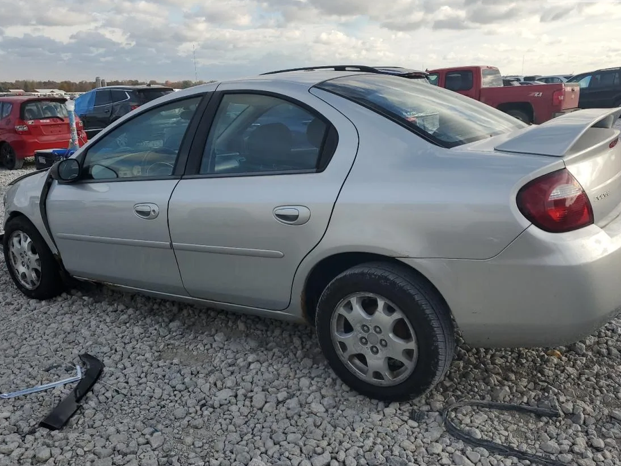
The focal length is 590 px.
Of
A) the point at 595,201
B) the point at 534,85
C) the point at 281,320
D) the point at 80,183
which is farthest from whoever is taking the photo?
the point at 534,85

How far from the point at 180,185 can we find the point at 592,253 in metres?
2.17

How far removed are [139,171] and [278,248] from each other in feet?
4.09

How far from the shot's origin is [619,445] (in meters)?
2.51

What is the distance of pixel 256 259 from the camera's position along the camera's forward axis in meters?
3.10

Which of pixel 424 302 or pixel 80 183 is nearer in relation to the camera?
pixel 424 302

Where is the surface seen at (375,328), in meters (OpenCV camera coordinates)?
(0.31, 0.45, 2.78)

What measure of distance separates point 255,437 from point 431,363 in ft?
2.92

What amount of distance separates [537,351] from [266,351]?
1573 millimetres

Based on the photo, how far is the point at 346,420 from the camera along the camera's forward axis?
2.81m

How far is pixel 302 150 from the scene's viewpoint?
9.95 ft

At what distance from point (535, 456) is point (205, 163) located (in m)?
2.24

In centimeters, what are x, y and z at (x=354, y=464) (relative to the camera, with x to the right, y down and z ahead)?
(19, 100, 250)

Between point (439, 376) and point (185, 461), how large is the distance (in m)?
1.21

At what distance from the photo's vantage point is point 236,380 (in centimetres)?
323

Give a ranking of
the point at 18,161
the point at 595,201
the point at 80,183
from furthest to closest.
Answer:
the point at 18,161 > the point at 80,183 > the point at 595,201

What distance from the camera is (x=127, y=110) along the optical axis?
50.1 feet

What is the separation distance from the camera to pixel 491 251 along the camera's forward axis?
2445 mm

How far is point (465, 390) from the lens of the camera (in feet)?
9.79

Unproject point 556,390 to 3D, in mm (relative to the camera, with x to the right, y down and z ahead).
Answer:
(1232, 792, 2907)

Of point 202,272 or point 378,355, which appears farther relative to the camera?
point 202,272

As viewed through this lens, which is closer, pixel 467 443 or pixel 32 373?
pixel 467 443

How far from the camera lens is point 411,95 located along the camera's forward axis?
10.9ft
